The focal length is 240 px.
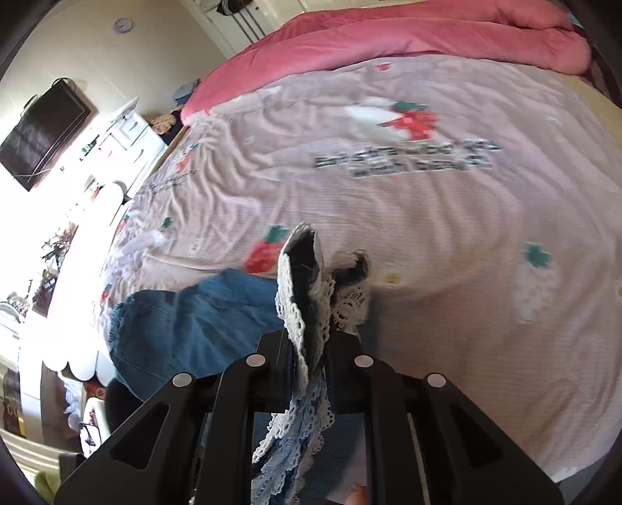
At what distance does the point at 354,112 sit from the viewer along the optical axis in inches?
13.30

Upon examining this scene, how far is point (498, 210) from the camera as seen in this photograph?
0.172 meters

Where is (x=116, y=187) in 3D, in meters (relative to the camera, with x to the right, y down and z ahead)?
(-1.218, -0.430, 1.098)

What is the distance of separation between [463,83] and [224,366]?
0.548m

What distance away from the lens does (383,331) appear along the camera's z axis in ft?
0.592

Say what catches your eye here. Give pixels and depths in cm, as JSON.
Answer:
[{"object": "bed", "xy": [428, 218], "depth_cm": 21.1}]

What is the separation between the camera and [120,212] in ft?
3.728

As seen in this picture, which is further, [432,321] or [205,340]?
[205,340]

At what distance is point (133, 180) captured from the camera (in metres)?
1.231

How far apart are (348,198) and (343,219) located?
0.029 metres

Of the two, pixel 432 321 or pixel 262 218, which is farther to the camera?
pixel 262 218

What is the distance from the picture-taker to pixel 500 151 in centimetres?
19.1

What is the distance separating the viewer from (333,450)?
14.4 centimetres

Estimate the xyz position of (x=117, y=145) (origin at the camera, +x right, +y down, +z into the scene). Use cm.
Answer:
(-128.6, -74.6, 108.6)

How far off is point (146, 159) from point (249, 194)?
5.040 ft

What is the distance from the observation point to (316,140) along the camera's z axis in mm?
348

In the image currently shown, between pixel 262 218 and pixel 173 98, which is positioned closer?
pixel 262 218

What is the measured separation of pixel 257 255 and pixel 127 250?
1.431 ft
